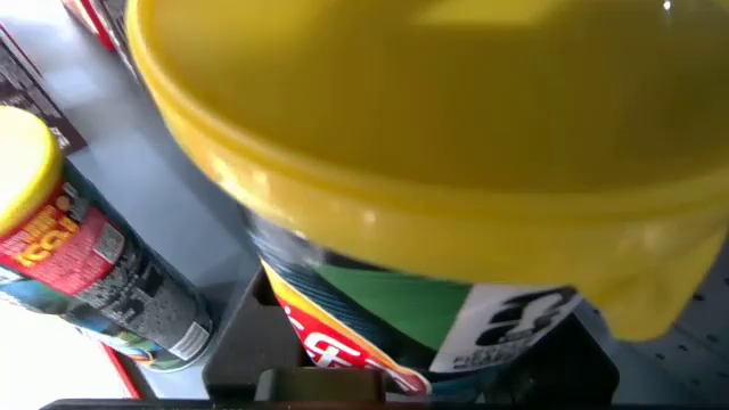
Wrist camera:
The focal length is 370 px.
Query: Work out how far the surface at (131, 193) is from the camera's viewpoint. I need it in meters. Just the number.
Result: 0.418
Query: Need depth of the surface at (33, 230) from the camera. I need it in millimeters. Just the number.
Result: 141
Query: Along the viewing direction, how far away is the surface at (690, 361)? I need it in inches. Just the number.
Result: 9.0
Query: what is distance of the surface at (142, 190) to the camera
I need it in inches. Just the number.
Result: 16.5
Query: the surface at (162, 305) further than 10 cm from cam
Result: yes
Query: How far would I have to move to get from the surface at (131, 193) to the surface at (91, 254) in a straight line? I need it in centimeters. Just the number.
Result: 28.7
